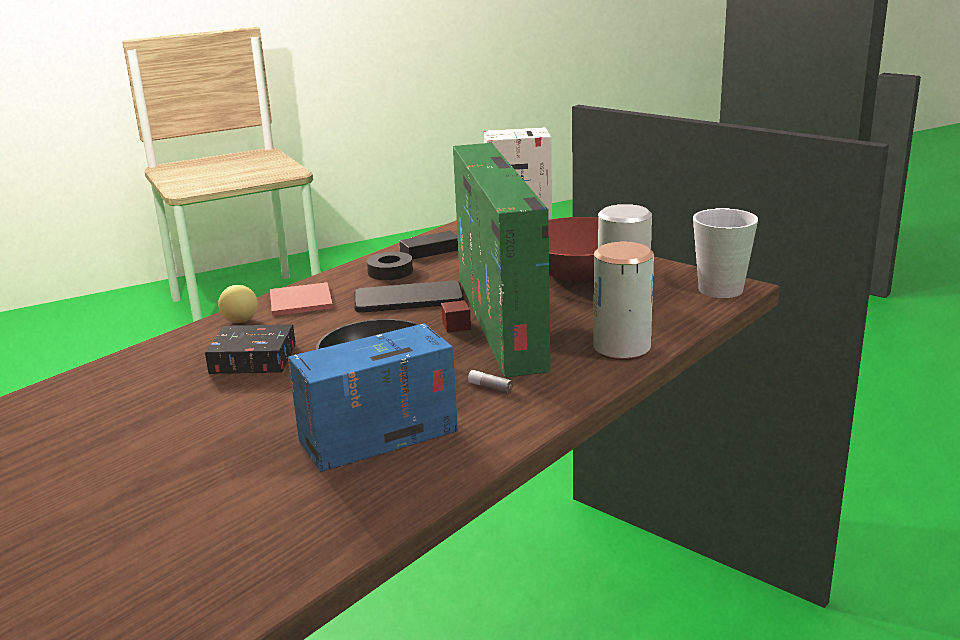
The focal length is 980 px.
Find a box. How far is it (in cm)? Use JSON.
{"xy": [504, 257], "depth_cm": 102.8}
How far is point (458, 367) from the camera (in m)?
1.113
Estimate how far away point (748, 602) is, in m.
1.812
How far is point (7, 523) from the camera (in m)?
0.868
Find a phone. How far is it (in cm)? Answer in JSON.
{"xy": [407, 296], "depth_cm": 129.1}
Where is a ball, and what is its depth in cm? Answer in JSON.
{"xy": [238, 304], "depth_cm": 122.5}
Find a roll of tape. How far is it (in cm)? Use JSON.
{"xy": [389, 265], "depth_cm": 137.0}
